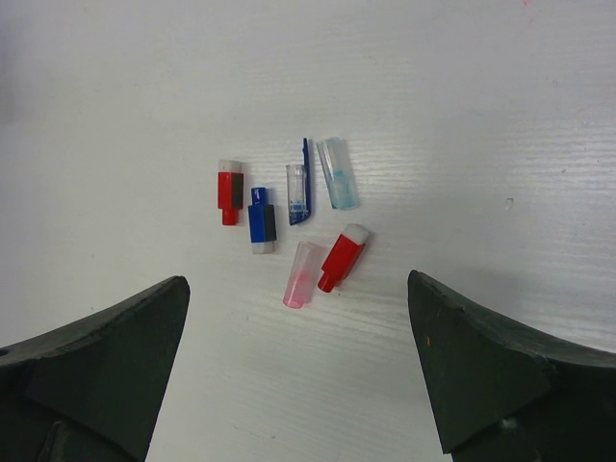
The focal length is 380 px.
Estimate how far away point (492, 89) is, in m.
0.173
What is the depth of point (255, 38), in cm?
22.8
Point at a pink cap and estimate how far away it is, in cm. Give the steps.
Pixel: (309, 254)
Endpoints: (294, 307), (312, 243)
Apparent size = √((312 − 294)² + (307 − 243)²) = 66 px
Actual size ≈ 3.9 cm
Distance from the camera = focal length × actual size ÷ apparent size = 380 × 3.9 ÷ 66 = 22.5 cm
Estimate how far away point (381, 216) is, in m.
0.201
